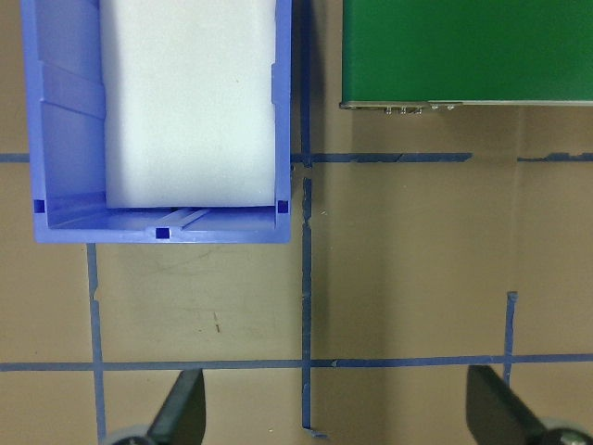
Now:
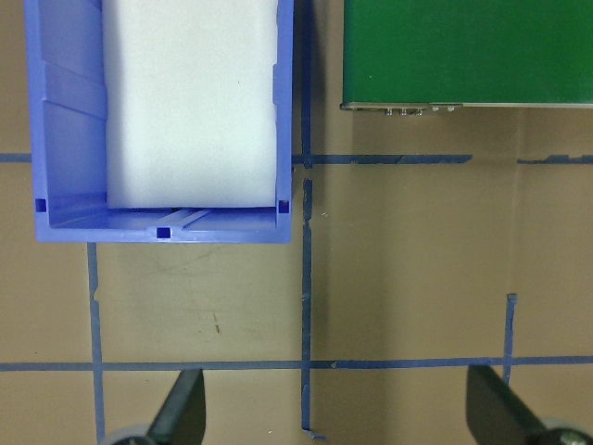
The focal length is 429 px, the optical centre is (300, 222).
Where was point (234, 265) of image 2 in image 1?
[234, 265]
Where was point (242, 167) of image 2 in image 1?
[241, 166]
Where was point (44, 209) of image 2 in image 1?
[42, 210]
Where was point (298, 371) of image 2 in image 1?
[299, 370]
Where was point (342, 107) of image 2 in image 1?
[341, 105]
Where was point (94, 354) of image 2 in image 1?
[94, 354]
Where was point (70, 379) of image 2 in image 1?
[71, 379]
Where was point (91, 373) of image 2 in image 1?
[91, 373]
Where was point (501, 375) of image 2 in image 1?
[501, 374]
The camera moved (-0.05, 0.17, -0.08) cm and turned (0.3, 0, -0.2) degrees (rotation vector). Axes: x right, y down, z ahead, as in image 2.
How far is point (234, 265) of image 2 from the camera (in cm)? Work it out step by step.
Match in image 1: (234, 265)
Lens distortion: small
Corrected for the turn = (234, 265) rotated by (-0.3, 0, 0.2) degrees = (234, 267)
Shift in y = 267 - 265 = 2 px, too small to triangulate
Depth ~ 48.1 cm
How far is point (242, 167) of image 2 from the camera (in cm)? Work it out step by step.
Match in image 1: (241, 166)
Lens distortion: small
Corrected for the turn = (241, 166) rotated by (-0.3, 0, 0.2) degrees = (241, 168)
Shift in x = 241 - 242 = -1 px, too small to triangulate
Depth ~ 43.7 cm
